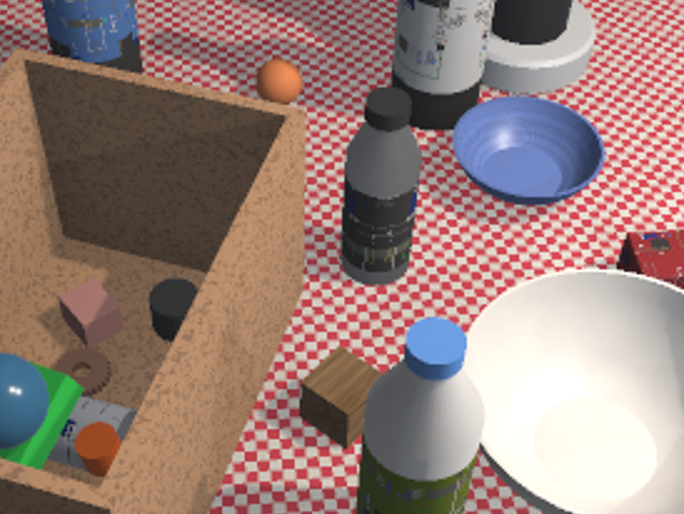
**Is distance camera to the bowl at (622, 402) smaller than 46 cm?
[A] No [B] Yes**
[A]

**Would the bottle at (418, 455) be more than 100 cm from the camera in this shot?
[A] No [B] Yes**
[A]

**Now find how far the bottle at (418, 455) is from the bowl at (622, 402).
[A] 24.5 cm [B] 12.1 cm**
[A]

